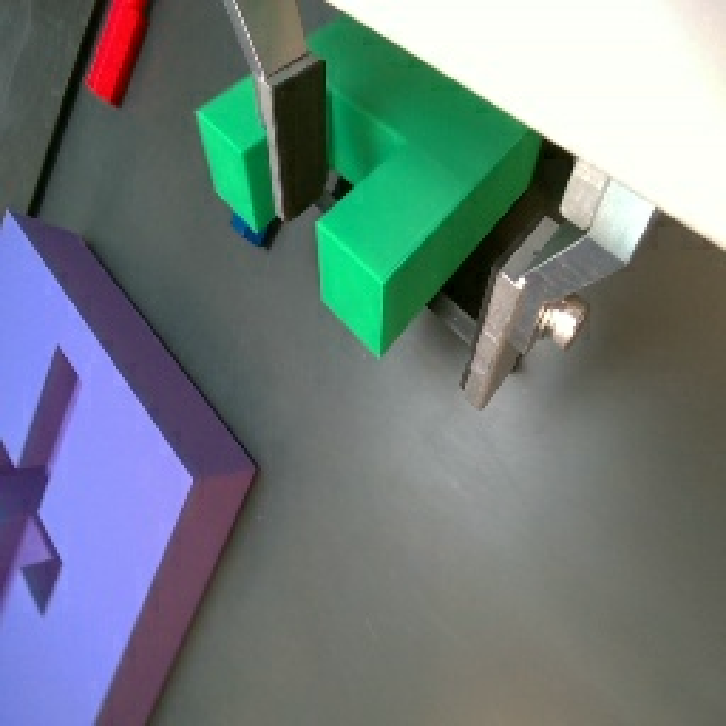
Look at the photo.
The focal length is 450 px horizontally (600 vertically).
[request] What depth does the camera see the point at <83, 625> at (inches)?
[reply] about 10.0 inches
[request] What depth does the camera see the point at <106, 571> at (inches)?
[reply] about 9.7 inches
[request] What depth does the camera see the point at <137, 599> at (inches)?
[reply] about 9.2 inches
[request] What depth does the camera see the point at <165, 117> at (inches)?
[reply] about 12.7 inches
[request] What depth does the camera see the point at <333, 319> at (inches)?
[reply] about 9.9 inches
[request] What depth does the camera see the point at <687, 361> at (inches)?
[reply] about 6.9 inches
